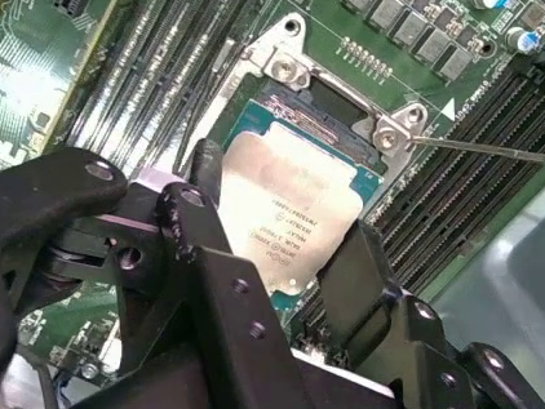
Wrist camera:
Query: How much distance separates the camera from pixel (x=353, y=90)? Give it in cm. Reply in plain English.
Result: The camera sees pixel (x=353, y=90) at a depth of 19.1 centimetres.
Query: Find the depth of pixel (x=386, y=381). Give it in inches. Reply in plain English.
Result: Pixel (x=386, y=381) is at a depth of 3.9 inches.
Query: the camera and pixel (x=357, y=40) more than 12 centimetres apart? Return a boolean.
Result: true
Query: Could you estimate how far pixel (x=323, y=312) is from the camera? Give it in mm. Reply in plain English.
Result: The z-distance from the camera to pixel (x=323, y=312) is 231 millimetres.
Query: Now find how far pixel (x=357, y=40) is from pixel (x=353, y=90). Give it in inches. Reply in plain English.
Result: The actual distance between pixel (x=353, y=90) and pixel (x=357, y=40) is close to 0.7 inches.
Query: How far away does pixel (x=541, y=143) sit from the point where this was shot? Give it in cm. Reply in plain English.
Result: Pixel (x=541, y=143) is at a depth of 20.1 centimetres.
